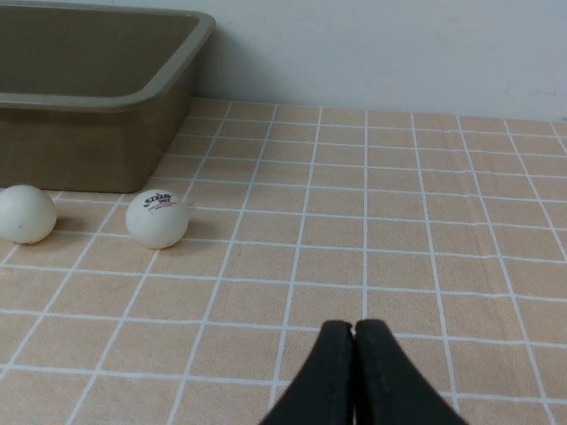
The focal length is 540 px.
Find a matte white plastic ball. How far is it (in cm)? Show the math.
Pixel: (23, 208)
Edges: (22, 185), (22, 243)
Size in pixels = 243 - 185 = 58 px
Real size ≈ 3.9 cm
Distance = focal length × real size / size in pixels = 540 × 3.9 / 58 = 36.3 cm
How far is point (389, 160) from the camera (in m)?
0.49
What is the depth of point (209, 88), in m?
0.59
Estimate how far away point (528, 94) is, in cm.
55.9
